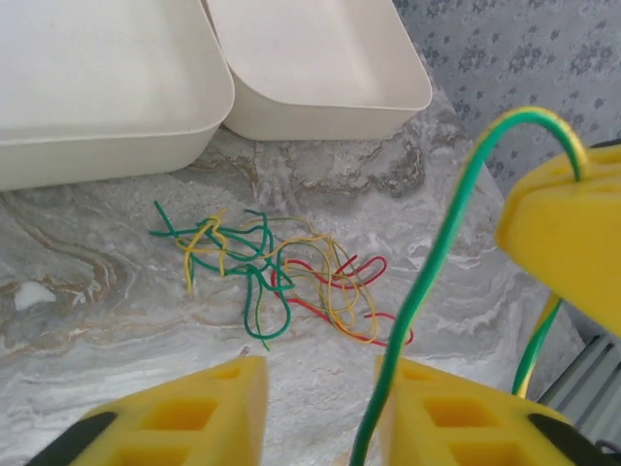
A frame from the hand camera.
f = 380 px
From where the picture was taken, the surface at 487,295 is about 473 mm away.
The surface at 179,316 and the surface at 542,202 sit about 271 mm from each other.
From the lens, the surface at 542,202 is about 76 mm away.
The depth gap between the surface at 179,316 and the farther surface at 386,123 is 135 mm.
